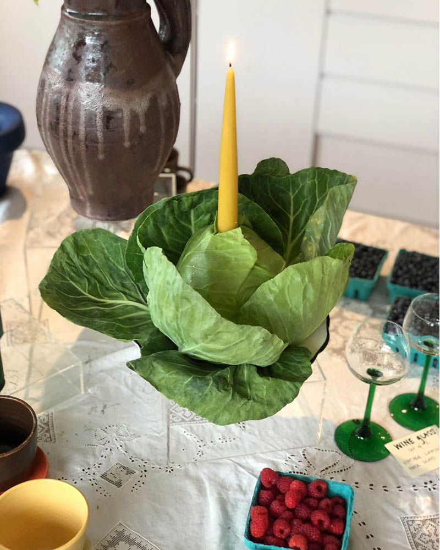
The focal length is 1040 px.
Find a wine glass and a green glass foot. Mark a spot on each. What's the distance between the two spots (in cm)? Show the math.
Wine glass: at (373, 369), depth ≈ 124.4 cm
Green glass foot: at (362, 443), depth ≈ 126.7 cm
Difference across the image ≈ 9.3 cm
Depth difference = 126.7 - 124.4 = 2.3 cm
Distance = √(difference across the image² + depth difference²) = √(9.3² + 2.3²) = 9.6 cm
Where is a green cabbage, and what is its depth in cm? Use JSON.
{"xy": [217, 288], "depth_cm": 108.9}
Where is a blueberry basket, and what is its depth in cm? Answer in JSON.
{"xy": [362, 282], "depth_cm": 146.2}
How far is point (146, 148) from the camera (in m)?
1.22
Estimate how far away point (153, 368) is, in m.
1.07
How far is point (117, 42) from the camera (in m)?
1.16
